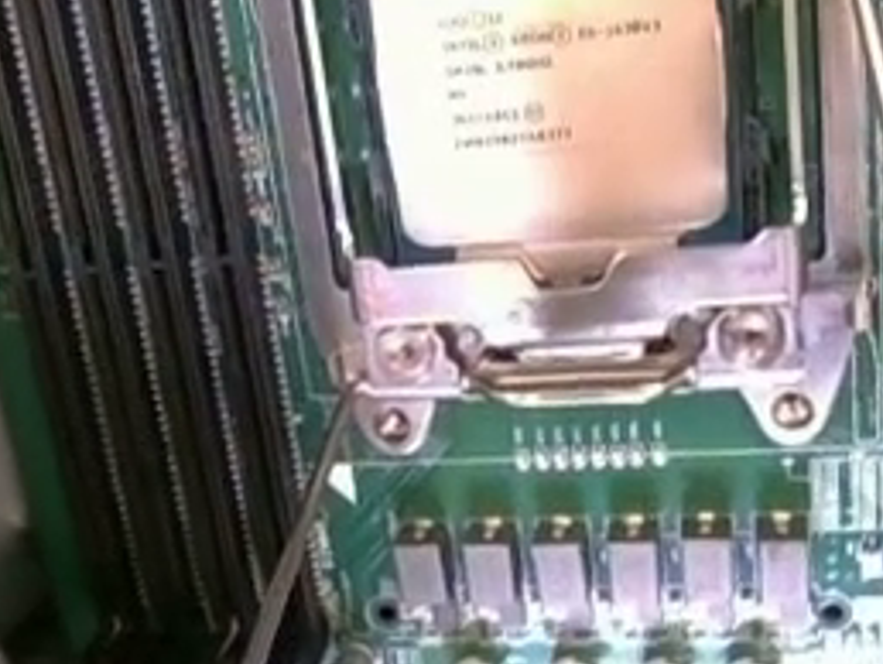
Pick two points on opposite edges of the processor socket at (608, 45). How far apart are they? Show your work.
Real span: about 7.7 cm
Endpoints: (273, 102), (863, 2)
Span in pixels = sqrt((863 - 273)^2 + (102 - 2)^2) = 598 px
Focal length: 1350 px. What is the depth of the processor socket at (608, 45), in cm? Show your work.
Distance from the camera = focal length * real span / span in pixels = 1350 * 7.7 / 598 = 17.4 cm
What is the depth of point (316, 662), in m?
0.210
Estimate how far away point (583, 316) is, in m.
0.180
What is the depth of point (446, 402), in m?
0.196
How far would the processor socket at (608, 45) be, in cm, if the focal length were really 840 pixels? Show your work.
Distance from the camera = focal length * real span / span in pixels = 840 * 7.7 / 598 = 10.8 cm
